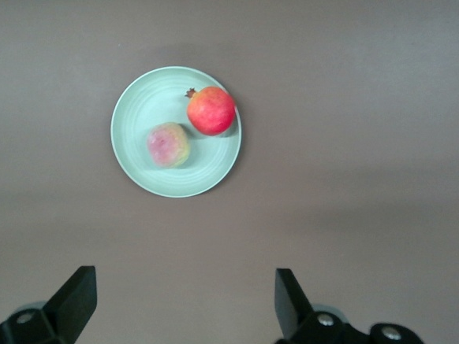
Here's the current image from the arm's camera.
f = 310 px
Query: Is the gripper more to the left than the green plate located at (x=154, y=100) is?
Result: No
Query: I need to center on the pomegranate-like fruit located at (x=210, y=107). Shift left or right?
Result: right
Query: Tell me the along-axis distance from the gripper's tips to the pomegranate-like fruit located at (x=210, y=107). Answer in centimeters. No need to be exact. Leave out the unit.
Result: 32
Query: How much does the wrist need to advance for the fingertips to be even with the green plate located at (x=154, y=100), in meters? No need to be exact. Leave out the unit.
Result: 0.40
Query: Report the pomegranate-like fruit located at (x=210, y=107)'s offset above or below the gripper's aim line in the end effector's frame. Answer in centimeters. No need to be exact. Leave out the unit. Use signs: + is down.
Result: -11
